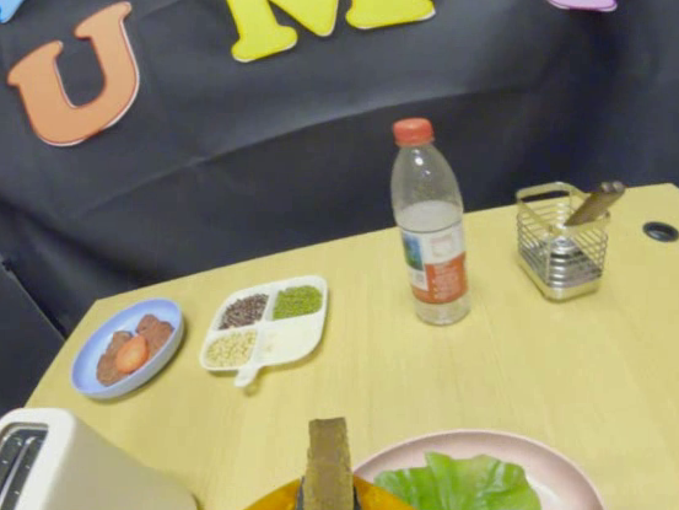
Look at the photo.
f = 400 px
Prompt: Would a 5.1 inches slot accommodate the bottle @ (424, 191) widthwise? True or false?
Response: True

